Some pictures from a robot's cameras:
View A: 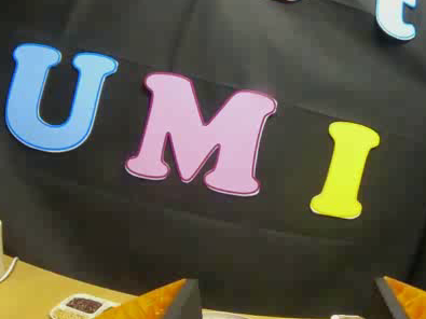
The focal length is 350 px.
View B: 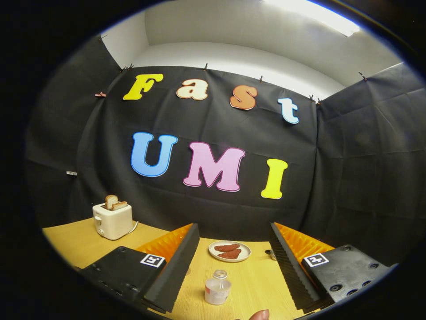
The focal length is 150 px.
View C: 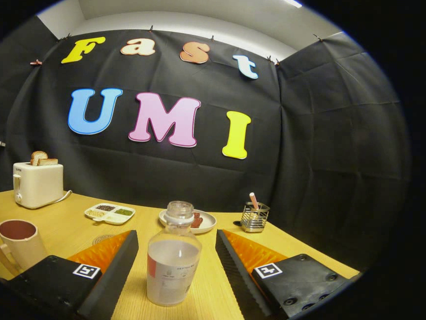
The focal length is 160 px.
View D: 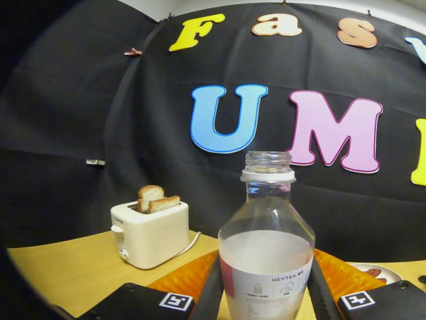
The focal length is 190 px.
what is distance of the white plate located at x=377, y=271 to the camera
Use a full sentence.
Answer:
The white plate located at x=377, y=271 is at a depth of 26.2 centimetres.
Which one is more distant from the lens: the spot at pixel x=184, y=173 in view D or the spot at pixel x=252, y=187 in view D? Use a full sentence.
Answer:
Measured from the camera, the farther of the spot at pixel x=184, y=173 in view D and the spot at pixel x=252, y=187 in view D is the spot at pixel x=184, y=173 in view D.
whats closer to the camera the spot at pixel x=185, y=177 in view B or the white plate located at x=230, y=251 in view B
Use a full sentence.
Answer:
Of the spot at pixel x=185, y=177 in view B and the white plate located at x=230, y=251 in view B, nearest the camera position is the white plate located at x=230, y=251 in view B.
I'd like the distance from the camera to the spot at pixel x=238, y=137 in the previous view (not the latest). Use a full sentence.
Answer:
The camera sees the spot at pixel x=238, y=137 in the previous view (not the latest) at a depth of 89.0 centimetres.
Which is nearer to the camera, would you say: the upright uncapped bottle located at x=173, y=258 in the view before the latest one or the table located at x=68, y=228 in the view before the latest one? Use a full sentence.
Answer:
Checking the upright uncapped bottle located at x=173, y=258 in the view before the latest one against the table located at x=68, y=228 in the view before the latest one, the one with less depth is the upright uncapped bottle.
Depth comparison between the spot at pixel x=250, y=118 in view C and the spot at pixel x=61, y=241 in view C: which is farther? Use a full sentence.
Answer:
Depth comparison of the spot at pixel x=250, y=118 in view C and the spot at pixel x=61, y=241 in view C: the farther is the spot at pixel x=250, y=118 in view C.
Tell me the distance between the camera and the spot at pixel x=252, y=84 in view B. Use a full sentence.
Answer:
The distance from the camera to the spot at pixel x=252, y=84 in view B is 102.2 centimetres.
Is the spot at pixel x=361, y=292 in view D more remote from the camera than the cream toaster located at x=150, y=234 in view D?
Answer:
nope
